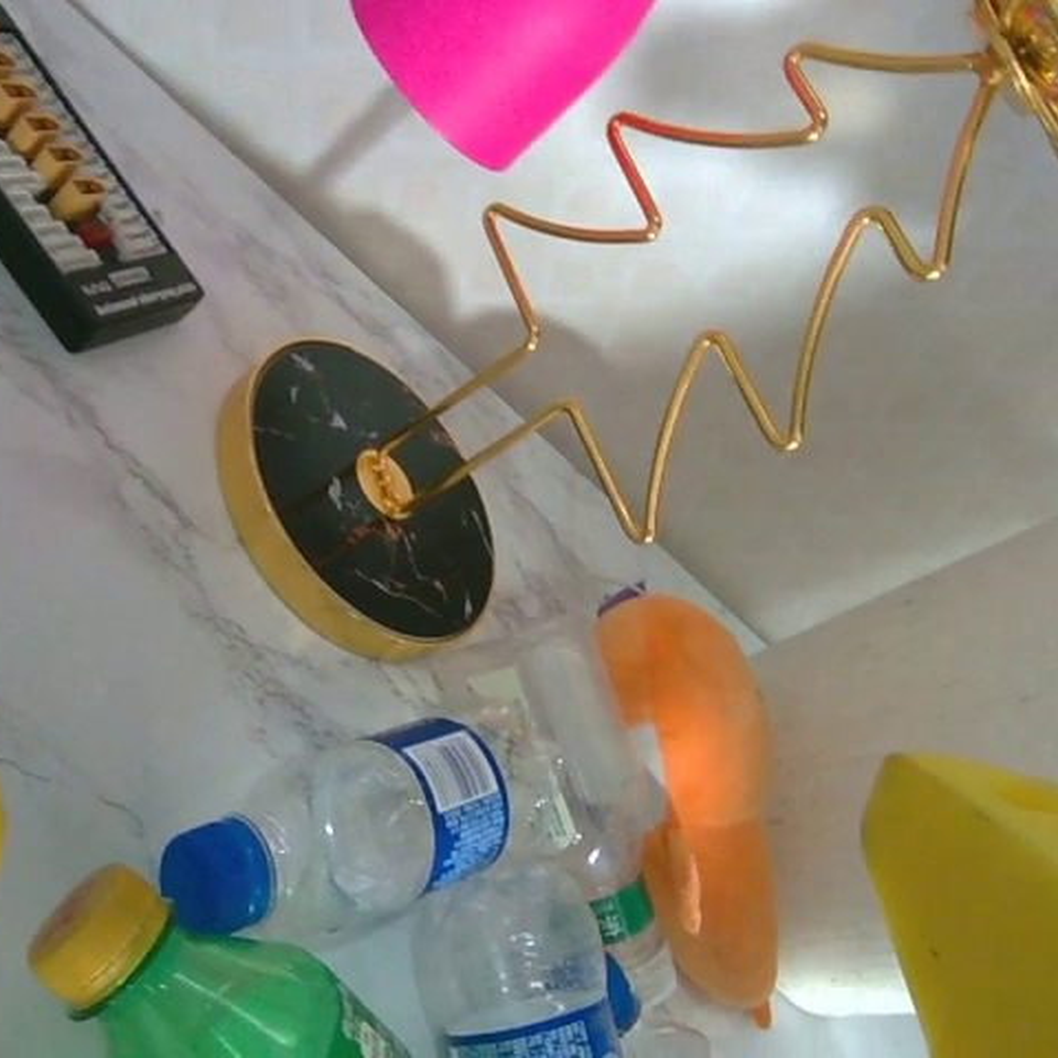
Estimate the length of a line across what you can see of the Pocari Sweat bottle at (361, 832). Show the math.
Actual size ≈ 5.3 cm
Edges: (325, 749), (396, 911)
Size in pixels = √((396 - 325)² + (911 - 749)²) = 177 px
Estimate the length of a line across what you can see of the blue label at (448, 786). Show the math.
Actual size ≈ 5.2 cm
Edges: (425, 721), (477, 868)
Size in pixels = √((477 - 425)² + (868 - 721)²) = 156 px
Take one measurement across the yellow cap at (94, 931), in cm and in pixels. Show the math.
Actual size ≈ 2.3 cm
Edges: (64, 901), (132, 970)
Size in pixels = √((132 - 64)² + (970 - 901)²) = 97 px
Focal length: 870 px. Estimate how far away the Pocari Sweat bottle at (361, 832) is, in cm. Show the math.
Depth = focal length · actual size / size in pixels = 870 · 5.3 / 177 = 26.1 cm
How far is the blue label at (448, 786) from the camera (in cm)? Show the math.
Depth = focal length · actual size / size in pixels = 870 · 5.2 / 156 = 29.0 cm
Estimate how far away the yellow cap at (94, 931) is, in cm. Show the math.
Depth = focal length · actual size / size in pixels = 870 · 2.3 / 97 = 20.6 cm
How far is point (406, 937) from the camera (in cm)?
31.2
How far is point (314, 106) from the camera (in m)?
0.449
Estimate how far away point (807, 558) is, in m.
0.681
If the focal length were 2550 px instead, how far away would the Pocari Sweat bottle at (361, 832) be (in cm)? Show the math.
Depth = focal length · actual size / size in pixels = 2550 · 5.3 / 177 = 76.4 cm
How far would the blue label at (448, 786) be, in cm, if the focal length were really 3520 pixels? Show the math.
Depth = focal length · actual size / size in pixels = 3520 · 5.2 / 156 = 117.3 cm
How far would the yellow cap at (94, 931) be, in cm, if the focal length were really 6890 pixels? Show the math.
Depth = focal length · actual size / size in pixels = 6890 · 2.3 / 97 = 163.4 cm
